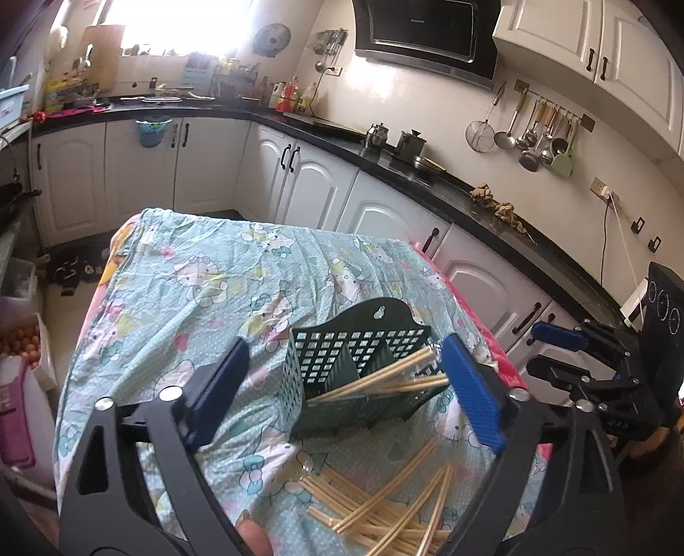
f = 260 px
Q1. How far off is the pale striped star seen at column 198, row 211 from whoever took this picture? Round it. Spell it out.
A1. Pale striped star not visible.

Q2. How far off is the surface at column 175, row 393 from whoever took this picture? Roughly is fine. Spell it out.
A2. Seventy-three millimetres.

Q3. Find the patterned tablecloth and give the pixel.
A3. column 214, row 291

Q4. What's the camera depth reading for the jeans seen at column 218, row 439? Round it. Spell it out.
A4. Not visible.

Q5. Measure the straight-line distance from the surface at column 468, row 181 to the surface at column 392, row 253. Roughly is fine. Spell it out.
A5. Seven hundred sixty-two millimetres.

